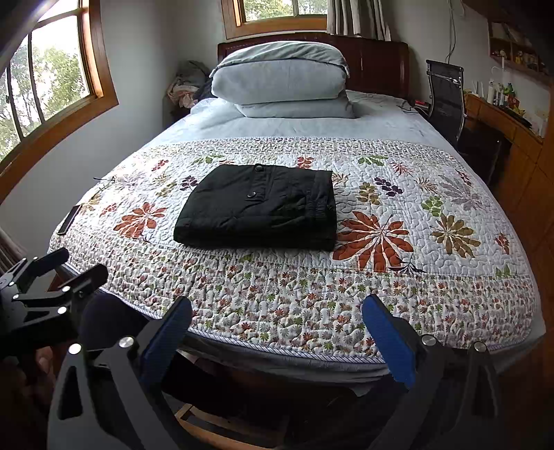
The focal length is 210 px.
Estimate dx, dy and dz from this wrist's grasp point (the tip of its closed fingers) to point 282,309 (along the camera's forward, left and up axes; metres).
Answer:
(0.203, -0.007, -0.086)

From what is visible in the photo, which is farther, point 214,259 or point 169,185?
point 169,185

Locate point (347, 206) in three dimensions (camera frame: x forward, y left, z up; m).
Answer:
(0.480, -0.166, 0.067)

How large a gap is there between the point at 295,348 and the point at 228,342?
0.362 ft

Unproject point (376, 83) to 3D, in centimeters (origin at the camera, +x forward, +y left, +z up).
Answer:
(144.9, -92.1, 140.2)

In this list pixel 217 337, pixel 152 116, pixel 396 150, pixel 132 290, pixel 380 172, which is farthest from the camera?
pixel 152 116

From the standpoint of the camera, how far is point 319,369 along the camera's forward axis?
0.286 m

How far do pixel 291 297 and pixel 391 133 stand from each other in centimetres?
89.2

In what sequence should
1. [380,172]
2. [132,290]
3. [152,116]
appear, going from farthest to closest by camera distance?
1. [152,116]
2. [380,172]
3. [132,290]

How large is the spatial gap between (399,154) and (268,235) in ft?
2.016

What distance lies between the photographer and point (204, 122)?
1077 millimetres

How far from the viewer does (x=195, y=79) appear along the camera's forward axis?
163.5 cm

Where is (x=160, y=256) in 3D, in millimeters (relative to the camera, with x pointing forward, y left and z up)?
(427, 262, -49)

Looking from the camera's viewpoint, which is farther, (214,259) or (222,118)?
(222,118)

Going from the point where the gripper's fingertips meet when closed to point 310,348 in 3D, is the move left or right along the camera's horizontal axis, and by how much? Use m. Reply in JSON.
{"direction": "right", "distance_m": 0.050}

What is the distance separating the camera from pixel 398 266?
1.153ft

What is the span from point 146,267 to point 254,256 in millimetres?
249

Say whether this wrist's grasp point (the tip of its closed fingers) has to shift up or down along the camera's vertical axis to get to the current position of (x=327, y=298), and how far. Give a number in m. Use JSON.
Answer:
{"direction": "down", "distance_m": 0.069}

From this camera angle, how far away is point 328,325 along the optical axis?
305 mm

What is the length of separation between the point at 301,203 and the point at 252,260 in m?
0.146

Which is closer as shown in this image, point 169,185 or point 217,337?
point 217,337

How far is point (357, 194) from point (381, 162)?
0.231m

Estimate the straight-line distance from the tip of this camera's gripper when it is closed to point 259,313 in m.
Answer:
0.226

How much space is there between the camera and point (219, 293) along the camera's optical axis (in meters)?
0.364

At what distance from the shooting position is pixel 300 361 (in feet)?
0.934

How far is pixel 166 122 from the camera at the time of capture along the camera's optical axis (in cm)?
178.4

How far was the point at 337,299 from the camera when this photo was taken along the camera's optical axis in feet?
1.093
